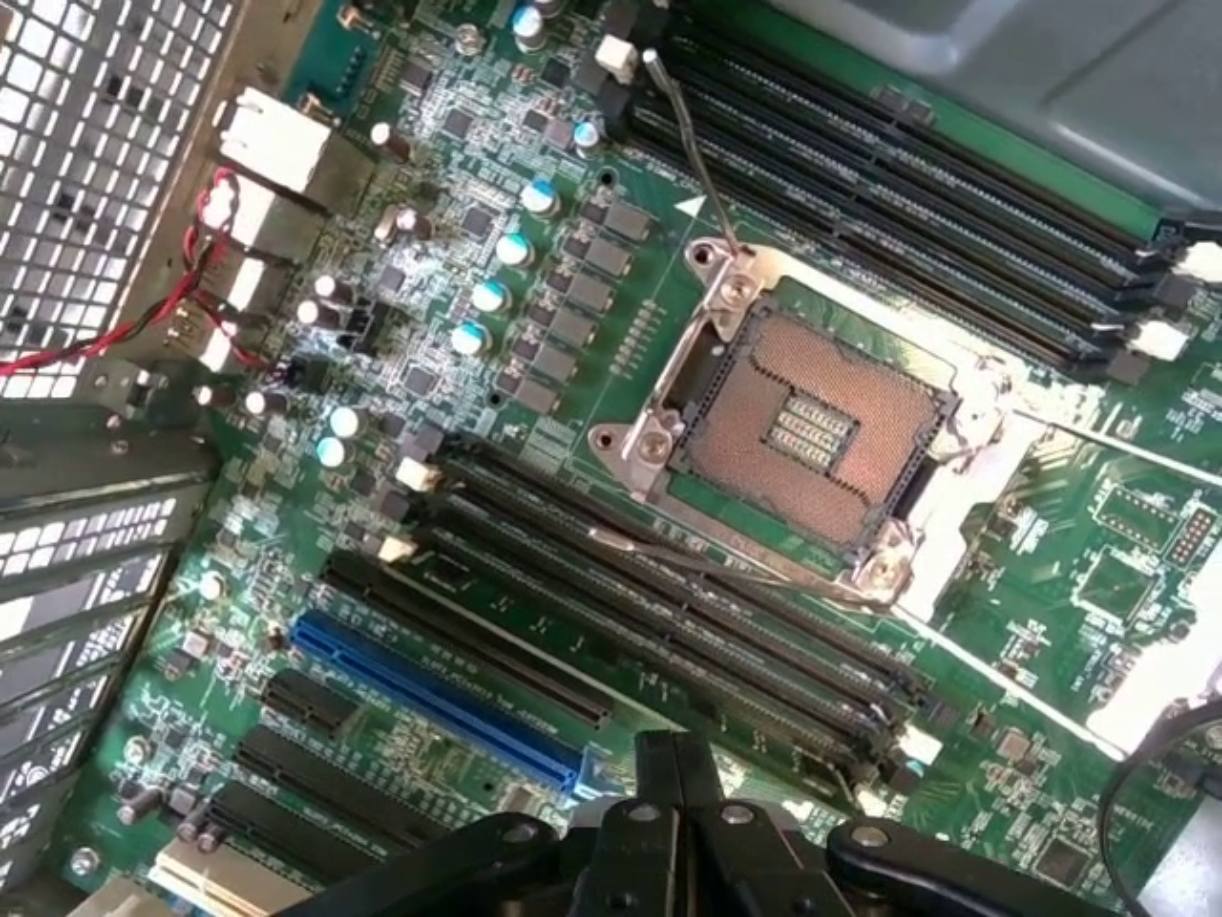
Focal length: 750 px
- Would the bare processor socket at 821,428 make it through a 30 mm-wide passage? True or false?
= False.
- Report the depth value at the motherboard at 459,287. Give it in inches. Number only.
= 8.2
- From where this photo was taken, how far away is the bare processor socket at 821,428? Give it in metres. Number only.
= 0.203
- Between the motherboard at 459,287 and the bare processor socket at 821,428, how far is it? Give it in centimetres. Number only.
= 10.7
